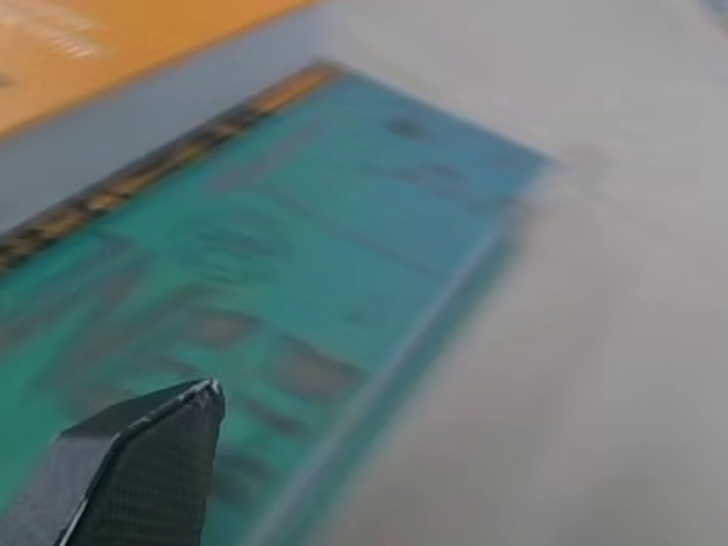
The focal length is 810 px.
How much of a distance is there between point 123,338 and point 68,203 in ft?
0.13

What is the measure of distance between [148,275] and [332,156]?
6.9 centimetres

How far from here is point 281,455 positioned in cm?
14.6

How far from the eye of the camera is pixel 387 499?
173 millimetres

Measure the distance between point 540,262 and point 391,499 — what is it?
0.349ft

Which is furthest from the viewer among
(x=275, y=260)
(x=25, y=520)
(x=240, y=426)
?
(x=275, y=260)

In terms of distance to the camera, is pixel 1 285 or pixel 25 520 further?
pixel 1 285

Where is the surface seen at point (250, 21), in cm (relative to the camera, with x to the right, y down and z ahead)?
(-2.8, -6.2, 20.8)

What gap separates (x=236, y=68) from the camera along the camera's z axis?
0.21 m

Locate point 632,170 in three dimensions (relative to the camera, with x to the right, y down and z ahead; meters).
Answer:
(0.102, -0.039, 0.302)

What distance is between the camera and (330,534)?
6.45 inches

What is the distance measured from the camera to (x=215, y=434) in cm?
10.2

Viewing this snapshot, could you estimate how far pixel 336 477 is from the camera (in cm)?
17.6

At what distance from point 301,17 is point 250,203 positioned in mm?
60

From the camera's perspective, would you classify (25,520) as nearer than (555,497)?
Yes

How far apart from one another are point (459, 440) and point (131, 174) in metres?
0.10

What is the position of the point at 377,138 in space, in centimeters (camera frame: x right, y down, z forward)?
(0.4, -3.9, 23.6)

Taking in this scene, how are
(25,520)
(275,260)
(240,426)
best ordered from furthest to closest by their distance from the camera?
(275,260)
(240,426)
(25,520)

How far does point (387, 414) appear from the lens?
19.2cm

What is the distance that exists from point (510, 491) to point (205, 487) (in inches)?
3.96

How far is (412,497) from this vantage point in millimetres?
174

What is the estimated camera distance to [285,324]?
17.2 centimetres

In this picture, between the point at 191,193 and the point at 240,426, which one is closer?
the point at 240,426
